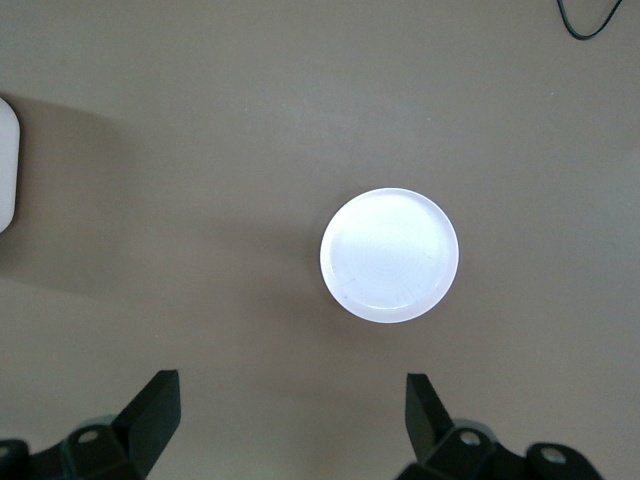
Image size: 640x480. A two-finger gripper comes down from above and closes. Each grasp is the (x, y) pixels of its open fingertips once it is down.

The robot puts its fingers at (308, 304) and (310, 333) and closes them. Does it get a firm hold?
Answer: No

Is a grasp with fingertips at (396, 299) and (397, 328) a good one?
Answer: Yes

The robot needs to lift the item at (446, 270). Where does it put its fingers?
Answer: [[311, 284], [352, 272]]

